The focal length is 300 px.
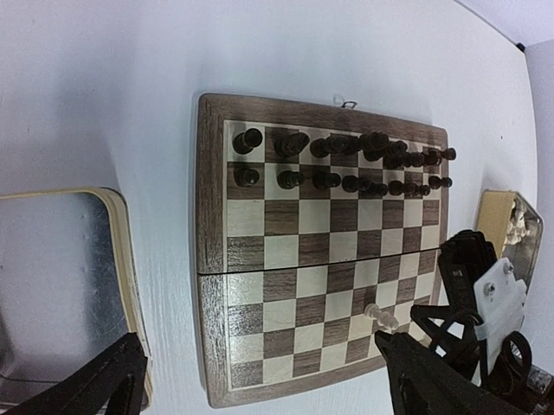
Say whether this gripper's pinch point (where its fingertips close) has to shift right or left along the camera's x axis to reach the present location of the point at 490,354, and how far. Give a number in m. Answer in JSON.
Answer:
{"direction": "right", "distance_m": 0.136}

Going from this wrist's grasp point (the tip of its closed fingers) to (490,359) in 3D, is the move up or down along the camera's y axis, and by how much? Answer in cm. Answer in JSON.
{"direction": "down", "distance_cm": 4.4}

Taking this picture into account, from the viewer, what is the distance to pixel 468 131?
361mm

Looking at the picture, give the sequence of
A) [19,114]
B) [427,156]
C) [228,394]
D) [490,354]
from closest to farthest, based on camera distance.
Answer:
[490,354], [19,114], [228,394], [427,156]

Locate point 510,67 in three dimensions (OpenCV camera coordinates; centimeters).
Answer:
(49.4, -27.8, 41.9)

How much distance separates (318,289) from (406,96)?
0.246m

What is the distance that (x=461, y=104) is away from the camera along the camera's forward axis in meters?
0.355

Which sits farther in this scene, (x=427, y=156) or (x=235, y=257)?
(x=427, y=156)

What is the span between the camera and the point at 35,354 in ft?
0.640

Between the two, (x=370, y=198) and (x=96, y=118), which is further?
(x=370, y=198)

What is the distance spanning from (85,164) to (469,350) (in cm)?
32.1

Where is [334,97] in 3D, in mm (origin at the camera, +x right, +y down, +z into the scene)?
(67, -107, 283)

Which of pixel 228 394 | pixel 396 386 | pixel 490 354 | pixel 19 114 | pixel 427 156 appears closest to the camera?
pixel 396 386

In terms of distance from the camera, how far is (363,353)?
0.285m

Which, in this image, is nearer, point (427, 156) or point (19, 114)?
point (19, 114)

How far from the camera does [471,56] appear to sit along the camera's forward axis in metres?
0.366

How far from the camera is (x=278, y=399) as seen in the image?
0.281 meters

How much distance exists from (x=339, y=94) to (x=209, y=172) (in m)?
0.160

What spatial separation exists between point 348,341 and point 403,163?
0.626 feet

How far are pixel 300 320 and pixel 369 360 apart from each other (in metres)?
0.116

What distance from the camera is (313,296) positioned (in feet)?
0.848

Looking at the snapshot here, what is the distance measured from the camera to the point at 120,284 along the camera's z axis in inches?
6.88

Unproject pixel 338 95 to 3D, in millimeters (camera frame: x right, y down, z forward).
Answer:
(72, -110, 284)

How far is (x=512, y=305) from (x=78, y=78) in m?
0.371

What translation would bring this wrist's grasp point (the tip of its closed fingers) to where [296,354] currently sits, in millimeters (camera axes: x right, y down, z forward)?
(27, 93, 164)

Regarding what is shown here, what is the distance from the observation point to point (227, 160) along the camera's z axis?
227 mm

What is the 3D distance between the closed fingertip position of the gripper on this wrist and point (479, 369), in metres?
0.145
